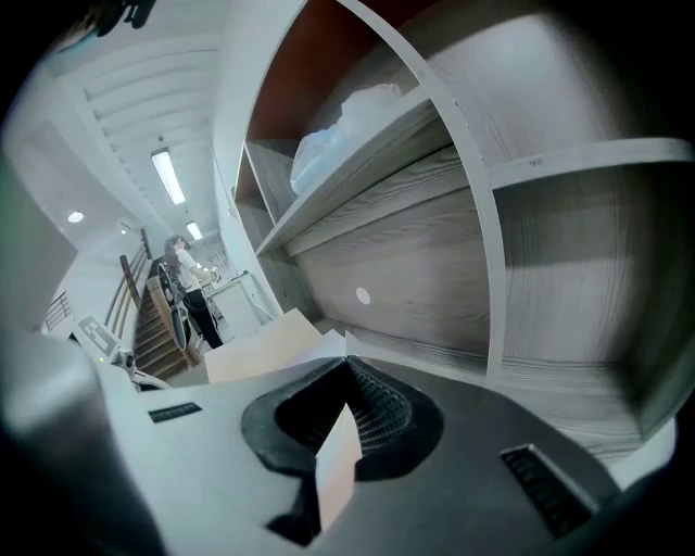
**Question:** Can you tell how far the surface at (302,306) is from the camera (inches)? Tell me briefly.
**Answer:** The camera is separated from the surface at (302,306) by 25.3in.

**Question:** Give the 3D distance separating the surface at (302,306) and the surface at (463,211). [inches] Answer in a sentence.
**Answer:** The surface at (463,211) lies at a distance from the surface at (302,306) of about 23.7in.

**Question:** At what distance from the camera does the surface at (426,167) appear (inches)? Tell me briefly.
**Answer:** The surface at (426,167) appears at a camera distance of 6.9in.

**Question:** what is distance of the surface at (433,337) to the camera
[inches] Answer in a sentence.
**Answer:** The range from the camera to the surface at (433,337) is 12.0in.

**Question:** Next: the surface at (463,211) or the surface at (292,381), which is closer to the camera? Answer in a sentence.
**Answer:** Comparing the surface at (463,211) and the surface at (292,381), the smaller distance from the camera belongs to the surface at (292,381).

